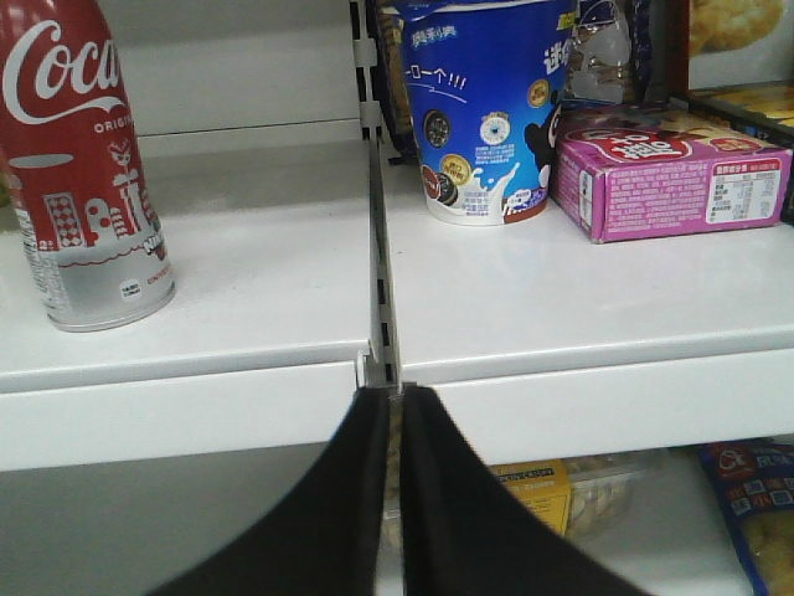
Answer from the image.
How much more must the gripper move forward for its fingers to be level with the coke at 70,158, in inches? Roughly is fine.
5 inches.
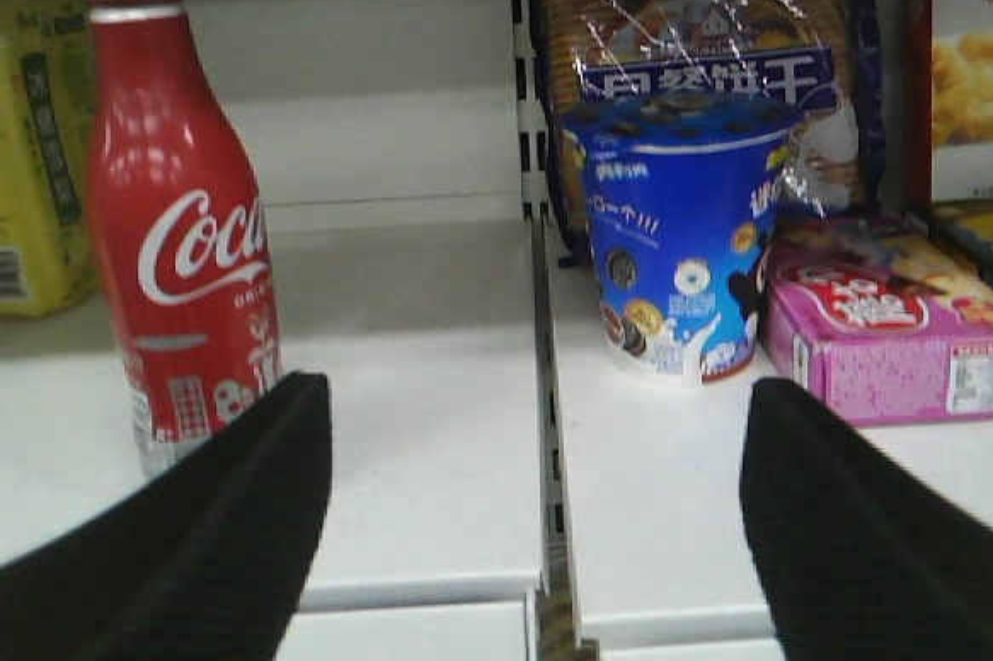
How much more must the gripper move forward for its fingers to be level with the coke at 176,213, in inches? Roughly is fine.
5 inches.
